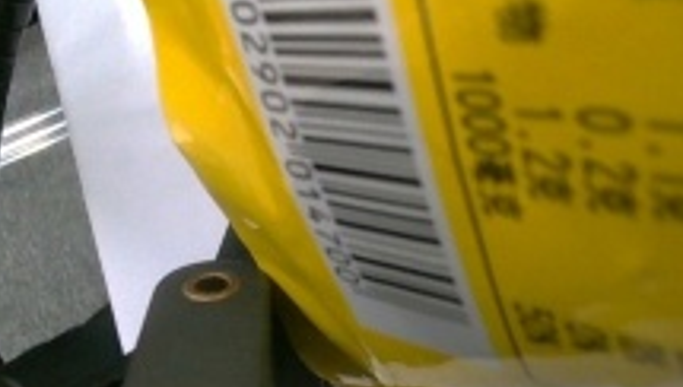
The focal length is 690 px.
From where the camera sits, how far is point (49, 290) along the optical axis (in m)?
0.98

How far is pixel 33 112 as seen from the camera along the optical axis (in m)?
1.16

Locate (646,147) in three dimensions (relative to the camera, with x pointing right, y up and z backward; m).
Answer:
(0.019, 0.003, -0.043)

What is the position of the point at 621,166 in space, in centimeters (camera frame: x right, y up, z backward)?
(1.8, 0.2, -4.4)

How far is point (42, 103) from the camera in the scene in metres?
1.17

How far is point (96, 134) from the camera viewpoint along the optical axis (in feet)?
0.74

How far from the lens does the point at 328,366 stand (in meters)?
0.09

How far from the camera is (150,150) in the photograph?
0.711 feet

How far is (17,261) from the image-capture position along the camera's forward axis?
101.7 centimetres

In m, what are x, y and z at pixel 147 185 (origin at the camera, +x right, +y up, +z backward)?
(-0.058, 0.003, -0.209)

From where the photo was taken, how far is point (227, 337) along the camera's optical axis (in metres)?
0.07

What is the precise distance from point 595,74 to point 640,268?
1.5 centimetres

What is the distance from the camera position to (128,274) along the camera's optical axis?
0.19m
